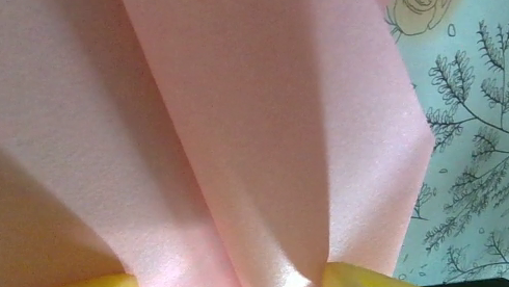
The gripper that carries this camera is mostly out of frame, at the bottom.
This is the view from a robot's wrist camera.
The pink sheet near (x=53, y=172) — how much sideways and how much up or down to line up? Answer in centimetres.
3.1 to the left, 3.4 up
